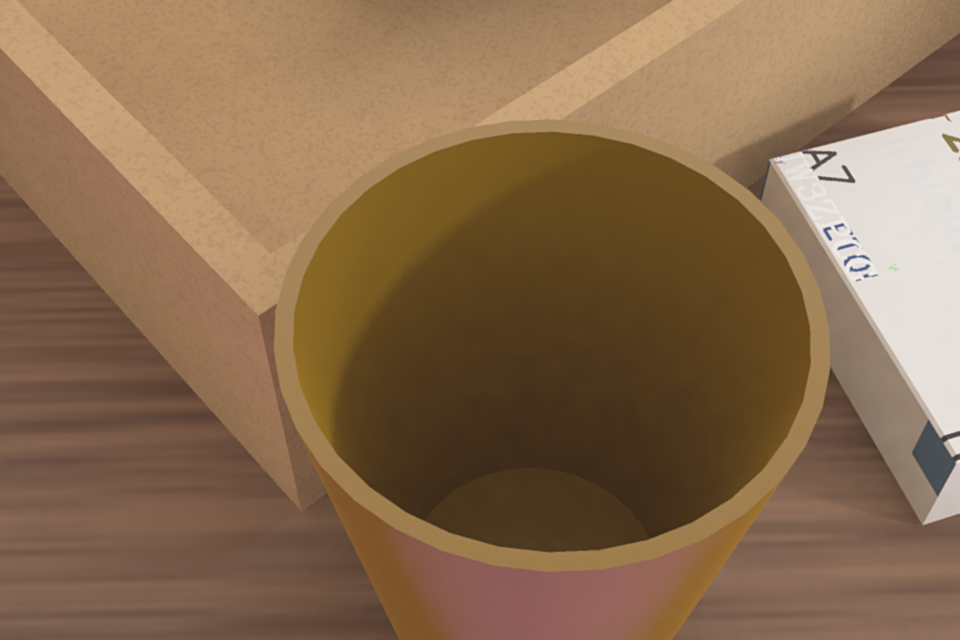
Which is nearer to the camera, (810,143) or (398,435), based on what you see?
(398,435)

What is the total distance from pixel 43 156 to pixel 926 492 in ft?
0.703

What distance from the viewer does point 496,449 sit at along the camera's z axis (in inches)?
12.08

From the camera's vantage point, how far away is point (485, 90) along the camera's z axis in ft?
1.269

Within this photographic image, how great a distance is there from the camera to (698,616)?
29.6cm

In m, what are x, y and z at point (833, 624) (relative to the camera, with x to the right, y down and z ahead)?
(0.076, 0.066, 0.295)

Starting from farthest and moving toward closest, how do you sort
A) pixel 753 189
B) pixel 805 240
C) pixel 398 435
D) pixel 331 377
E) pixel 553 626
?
pixel 753 189 > pixel 805 240 > pixel 398 435 > pixel 331 377 > pixel 553 626

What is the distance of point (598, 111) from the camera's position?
0.289 m

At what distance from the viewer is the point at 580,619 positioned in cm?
21.5

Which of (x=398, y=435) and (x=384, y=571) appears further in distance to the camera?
(x=398, y=435)

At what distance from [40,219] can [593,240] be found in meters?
0.172

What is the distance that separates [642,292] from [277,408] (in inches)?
3.03

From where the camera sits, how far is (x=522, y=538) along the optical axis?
0.303 meters

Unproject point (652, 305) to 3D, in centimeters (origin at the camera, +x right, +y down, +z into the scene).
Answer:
(3.3, -0.3, 26.5)

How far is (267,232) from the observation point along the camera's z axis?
0.356 meters

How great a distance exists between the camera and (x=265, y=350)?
0.854ft

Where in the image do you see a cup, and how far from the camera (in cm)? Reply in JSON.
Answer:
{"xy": [549, 377], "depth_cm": 29.1}

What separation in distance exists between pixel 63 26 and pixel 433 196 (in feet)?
0.664
